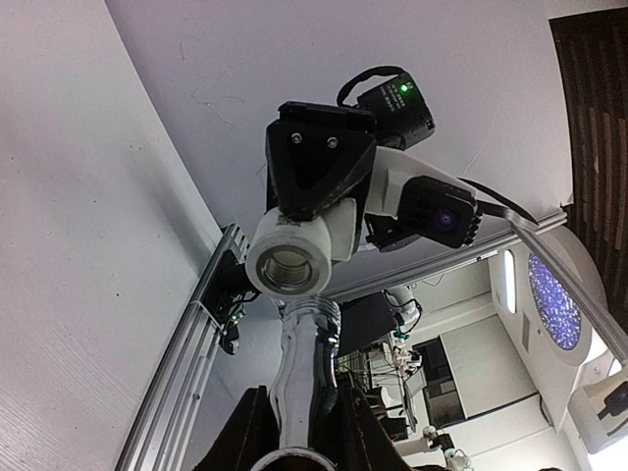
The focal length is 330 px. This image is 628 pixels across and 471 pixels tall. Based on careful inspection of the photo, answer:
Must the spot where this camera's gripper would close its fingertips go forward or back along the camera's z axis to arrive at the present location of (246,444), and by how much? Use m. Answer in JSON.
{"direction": "back", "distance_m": 0.031}

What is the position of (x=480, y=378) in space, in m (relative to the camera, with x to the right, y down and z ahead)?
(2.897, 2.460, 4.649)

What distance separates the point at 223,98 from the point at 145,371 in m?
0.576

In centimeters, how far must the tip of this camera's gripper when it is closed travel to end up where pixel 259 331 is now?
76.1

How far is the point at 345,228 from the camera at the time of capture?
0.169m

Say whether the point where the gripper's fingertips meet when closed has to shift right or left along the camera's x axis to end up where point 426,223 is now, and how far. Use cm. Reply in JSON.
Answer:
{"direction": "right", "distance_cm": 7.9}

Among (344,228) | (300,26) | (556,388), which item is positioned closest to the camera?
(344,228)

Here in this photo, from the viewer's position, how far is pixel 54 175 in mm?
371

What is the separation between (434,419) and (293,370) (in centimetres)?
579.4

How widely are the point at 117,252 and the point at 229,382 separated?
0.336 m

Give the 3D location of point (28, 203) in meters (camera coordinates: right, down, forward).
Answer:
(-0.347, -0.033, 0.320)

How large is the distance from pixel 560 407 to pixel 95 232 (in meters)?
5.167

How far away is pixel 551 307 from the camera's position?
2.738 m

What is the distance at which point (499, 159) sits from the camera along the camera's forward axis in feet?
2.388

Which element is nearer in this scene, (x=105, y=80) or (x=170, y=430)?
(x=170, y=430)

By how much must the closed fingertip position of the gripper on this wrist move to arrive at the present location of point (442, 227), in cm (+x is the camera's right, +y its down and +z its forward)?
(8.8, -5.3, 11.0)

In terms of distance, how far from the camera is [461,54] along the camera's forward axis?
0.618 metres

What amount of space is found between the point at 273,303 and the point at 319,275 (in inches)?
33.26

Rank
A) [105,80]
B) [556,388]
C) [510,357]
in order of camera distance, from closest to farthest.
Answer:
1. [105,80]
2. [556,388]
3. [510,357]

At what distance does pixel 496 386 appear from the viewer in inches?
172.43

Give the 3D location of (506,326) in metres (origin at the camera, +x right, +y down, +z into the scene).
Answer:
(3.527, 1.690, 4.966)

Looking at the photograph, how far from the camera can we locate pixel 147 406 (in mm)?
395

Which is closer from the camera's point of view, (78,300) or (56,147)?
(78,300)

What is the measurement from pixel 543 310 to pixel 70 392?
401.4cm

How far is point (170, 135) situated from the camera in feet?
2.392

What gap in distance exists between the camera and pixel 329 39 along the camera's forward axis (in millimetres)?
631

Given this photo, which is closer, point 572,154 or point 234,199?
point 234,199
